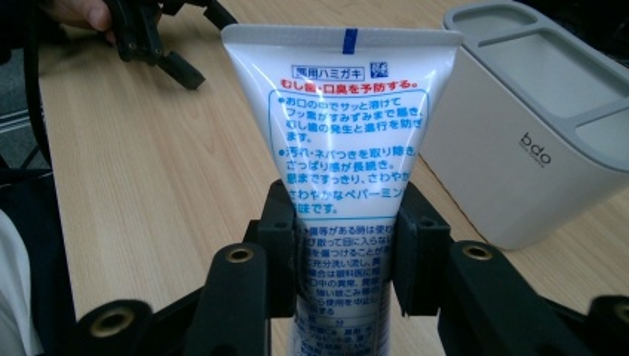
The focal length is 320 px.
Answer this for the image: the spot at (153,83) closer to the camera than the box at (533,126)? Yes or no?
No
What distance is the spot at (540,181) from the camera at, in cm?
18.3
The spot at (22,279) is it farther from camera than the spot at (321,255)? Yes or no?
Yes
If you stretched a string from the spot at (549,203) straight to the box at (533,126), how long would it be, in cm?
4.9
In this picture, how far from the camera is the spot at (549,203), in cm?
18.8
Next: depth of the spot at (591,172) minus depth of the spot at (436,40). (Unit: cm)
8.5
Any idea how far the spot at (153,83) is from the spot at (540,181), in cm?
35.1
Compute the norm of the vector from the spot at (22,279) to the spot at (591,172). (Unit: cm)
38.7
